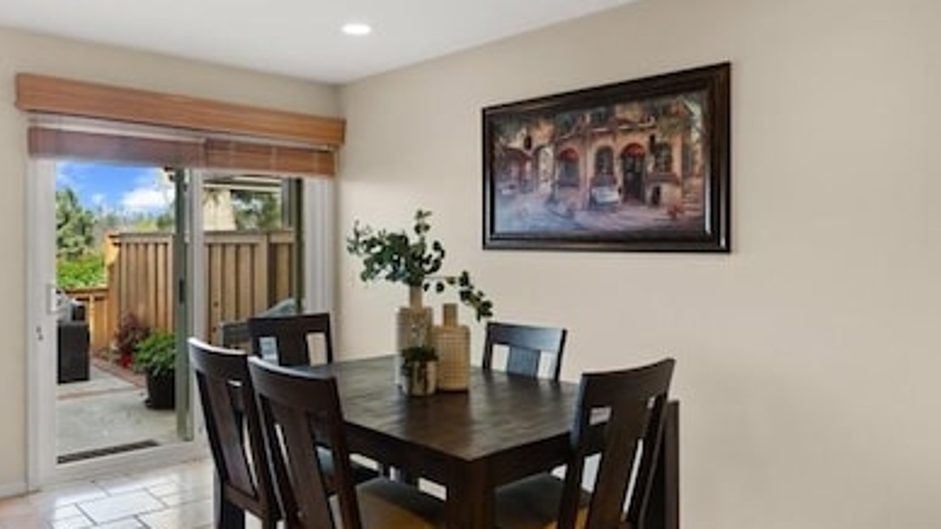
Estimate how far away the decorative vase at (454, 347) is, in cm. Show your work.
Opposite edges: (451, 301), (454, 392)
Real size ~ 34.3 cm
Apparent size = sqrt((454 - 451)**2 + (392 - 301)**2) = 91 px
Focal length ~ 730 px
Depth = focal length * real size / apparent size = 730 * 34.3 / 91 = 275.2 cm
